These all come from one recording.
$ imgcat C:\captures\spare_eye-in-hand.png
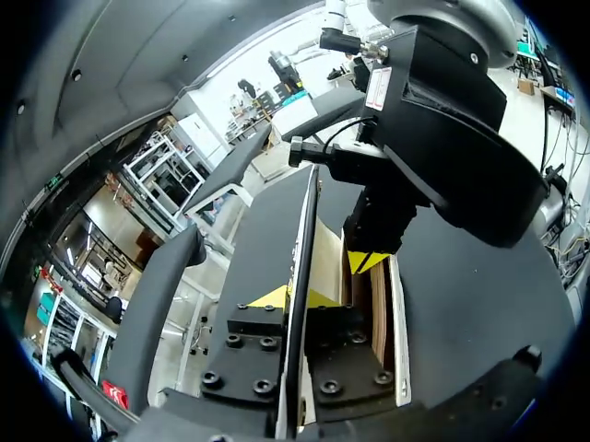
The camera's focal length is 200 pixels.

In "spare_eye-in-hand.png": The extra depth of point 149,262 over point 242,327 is 111 cm.
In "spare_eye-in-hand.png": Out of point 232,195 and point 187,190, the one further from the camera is point 232,195.
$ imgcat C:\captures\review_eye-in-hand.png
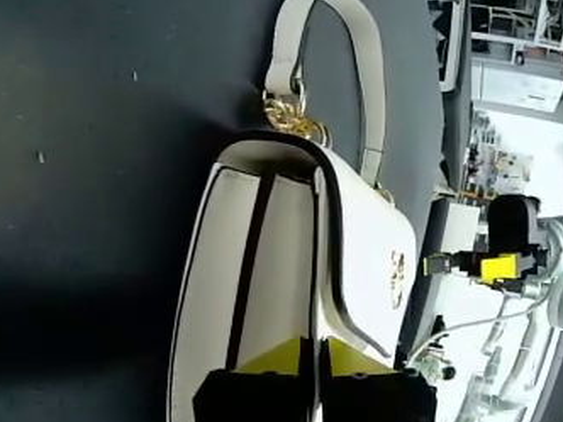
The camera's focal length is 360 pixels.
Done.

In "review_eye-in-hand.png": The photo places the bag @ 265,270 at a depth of 12 cm.
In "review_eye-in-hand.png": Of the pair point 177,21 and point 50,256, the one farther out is point 177,21.
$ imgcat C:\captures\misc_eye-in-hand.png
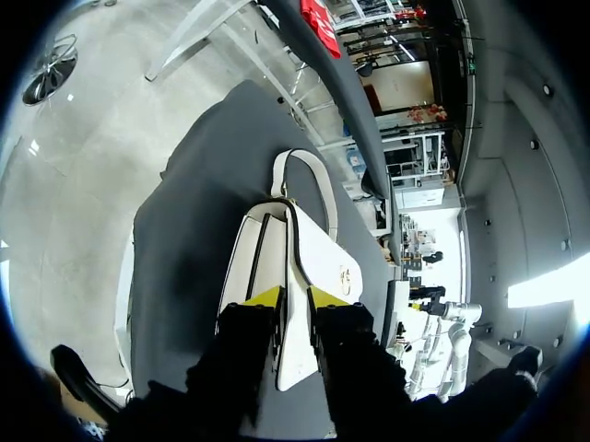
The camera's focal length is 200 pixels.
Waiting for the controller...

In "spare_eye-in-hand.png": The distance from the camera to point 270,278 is 41 cm.
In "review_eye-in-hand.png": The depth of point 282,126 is 15 cm.
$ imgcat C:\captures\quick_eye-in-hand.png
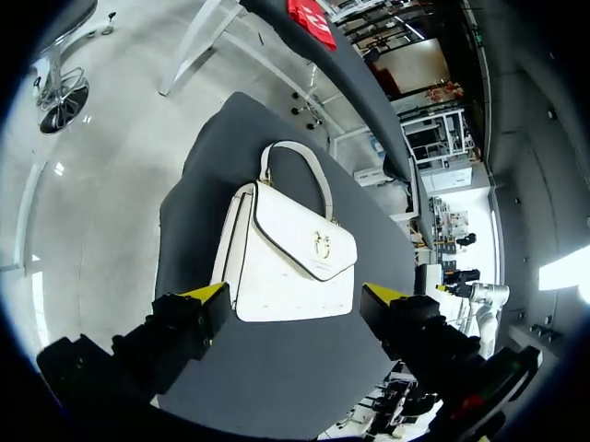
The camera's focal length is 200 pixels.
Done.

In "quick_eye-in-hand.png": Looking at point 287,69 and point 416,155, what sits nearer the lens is point 287,69.
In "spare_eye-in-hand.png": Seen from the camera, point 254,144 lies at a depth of 177 cm.
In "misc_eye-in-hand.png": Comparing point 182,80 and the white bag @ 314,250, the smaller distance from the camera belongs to the white bag @ 314,250.
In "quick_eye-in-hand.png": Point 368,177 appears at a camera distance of 142 cm.
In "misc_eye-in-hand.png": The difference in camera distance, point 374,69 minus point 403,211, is -124 cm.
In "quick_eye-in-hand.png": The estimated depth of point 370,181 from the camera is 141 cm.
